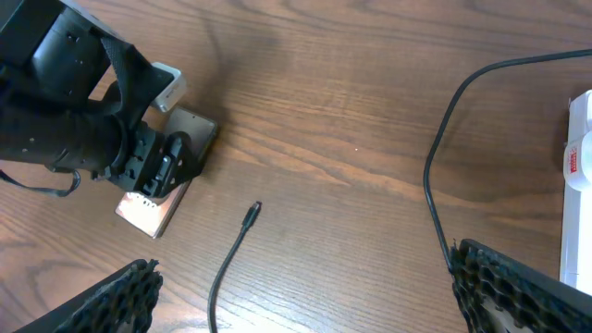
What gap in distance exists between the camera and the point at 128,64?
259 mm

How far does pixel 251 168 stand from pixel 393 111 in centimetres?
18.0

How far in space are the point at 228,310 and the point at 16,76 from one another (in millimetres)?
277

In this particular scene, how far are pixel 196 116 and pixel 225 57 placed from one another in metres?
0.098

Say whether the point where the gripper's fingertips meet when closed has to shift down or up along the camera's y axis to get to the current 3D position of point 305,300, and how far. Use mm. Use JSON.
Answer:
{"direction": "down", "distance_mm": 104}

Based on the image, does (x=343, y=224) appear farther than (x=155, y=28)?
No

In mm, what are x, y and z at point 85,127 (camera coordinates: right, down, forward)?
(-174, -32, 249)

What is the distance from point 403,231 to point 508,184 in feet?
0.369

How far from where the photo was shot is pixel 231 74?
1.345 feet

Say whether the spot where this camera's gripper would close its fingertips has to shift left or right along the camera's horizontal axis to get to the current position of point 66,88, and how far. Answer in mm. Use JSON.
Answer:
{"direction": "left", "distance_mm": 176}

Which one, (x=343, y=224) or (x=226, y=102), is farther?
(x=226, y=102)

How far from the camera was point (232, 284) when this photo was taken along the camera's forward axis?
0.330m

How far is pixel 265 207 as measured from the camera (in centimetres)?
34.7

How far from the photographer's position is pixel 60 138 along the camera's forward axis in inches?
9.18

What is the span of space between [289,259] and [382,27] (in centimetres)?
30.5

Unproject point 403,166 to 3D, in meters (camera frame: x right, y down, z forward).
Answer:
(0.120, 0.001, 0.324)

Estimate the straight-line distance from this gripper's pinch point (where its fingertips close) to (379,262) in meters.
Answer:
0.234

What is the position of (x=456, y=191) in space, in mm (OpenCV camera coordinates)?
(167, 28, 305)

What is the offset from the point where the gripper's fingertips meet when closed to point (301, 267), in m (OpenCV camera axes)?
(0.009, 0.074, 0.224)

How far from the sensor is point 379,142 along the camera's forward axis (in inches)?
13.28

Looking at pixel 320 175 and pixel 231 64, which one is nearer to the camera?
pixel 320 175

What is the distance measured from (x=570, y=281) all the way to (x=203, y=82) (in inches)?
17.74

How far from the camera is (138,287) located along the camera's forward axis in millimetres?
85

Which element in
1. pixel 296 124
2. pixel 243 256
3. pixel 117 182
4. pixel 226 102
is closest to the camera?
pixel 117 182

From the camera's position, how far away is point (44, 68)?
0.216 metres

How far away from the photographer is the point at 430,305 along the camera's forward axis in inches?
11.07

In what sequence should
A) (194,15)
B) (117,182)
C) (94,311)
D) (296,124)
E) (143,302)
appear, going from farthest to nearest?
(194,15), (296,124), (117,182), (143,302), (94,311)
